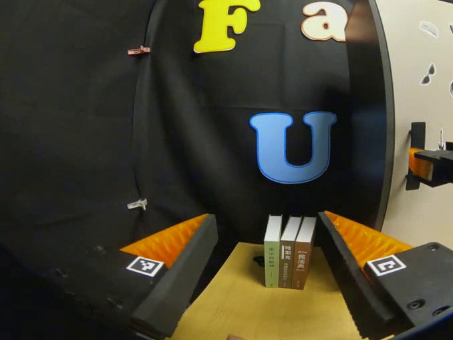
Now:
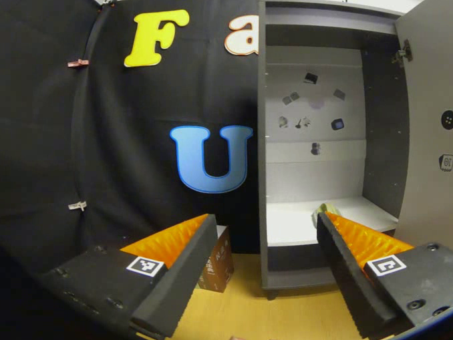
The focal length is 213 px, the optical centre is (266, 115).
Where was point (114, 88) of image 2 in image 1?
[182, 75]
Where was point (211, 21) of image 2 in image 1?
[283, 6]
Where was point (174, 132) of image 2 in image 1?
[254, 120]
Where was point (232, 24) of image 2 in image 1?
[306, 10]
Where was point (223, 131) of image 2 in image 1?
[306, 117]
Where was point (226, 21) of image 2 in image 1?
[299, 6]
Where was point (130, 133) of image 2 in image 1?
[203, 123]
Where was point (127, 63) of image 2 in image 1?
[197, 48]
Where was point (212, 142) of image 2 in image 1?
[295, 129]
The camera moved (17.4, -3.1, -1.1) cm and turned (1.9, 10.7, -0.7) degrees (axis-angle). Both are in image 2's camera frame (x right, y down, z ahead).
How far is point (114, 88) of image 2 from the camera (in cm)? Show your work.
Same point in image 1: (182, 75)
Lens distortion: too large to triangulate
Depth ≈ 75.0 cm
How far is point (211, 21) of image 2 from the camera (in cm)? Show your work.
Same point in image 1: (283, 6)
Lens distortion: too large to triangulate
Depth ≈ 87.6 cm
